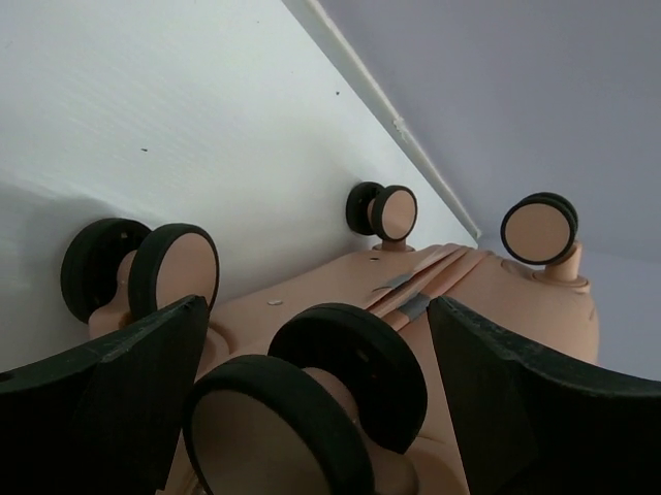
camera to the surface at column 105, row 249 distance pls -> 18.7 cm
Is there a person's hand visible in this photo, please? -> No, there is no person's hand visible in the photo.
How far is it from the surface at column 229, row 169 over to the point at column 413, row 144? -> 32.9 cm
Find the distance between the point at column 413, row 144 and the camera. -> 53.1 cm
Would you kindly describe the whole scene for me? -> A peach-pink object that looks like a suitcase is seen from its wheeled end, with black-rimmed double caster wheels sticking out. It sits beside a plain whitish surface, with a greyish-lilac surface beyond it. Two dark gripper fingers reach in from the lower left and right.
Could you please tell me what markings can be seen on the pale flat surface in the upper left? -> It is mostly plain, with a few tiny dark specks.
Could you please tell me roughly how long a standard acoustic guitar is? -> A standard acoustic guitar is roughly one metre long.
